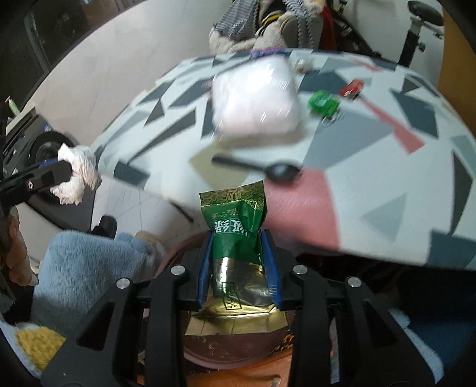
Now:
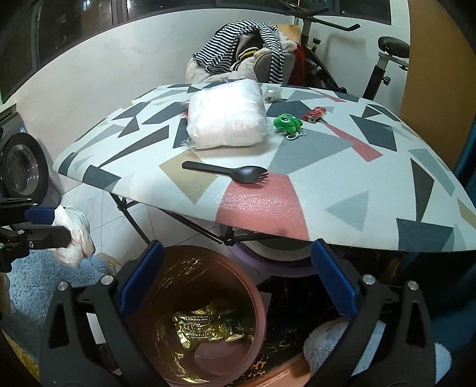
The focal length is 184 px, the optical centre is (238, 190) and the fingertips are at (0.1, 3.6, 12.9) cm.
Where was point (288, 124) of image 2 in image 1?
[323, 107]
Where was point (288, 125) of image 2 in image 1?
[323, 108]
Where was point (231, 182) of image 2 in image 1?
[264, 182]
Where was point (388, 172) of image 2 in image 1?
[428, 168]
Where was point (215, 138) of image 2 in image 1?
[244, 129]
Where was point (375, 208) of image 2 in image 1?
[411, 216]
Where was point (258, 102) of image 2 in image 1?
[289, 84]
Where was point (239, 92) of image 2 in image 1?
[266, 73]
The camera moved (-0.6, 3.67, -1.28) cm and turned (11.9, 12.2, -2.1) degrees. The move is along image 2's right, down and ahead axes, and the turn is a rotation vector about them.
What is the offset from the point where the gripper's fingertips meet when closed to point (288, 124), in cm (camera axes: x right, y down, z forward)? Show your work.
Same point in image 1: (323, 107)
Lens distortion: too large to triangulate
Estimated depth ≈ 24.6 cm
Right of the camera ≈ 7.3 cm
Down from the camera ≈ -9.5 cm
Offset = (right, down, depth) - fingertips = (7.3, -9.5, 24.6) - (0.1, 3.6, 12.9) = (7.2, -13.1, 11.7) cm
Between the fingers? no
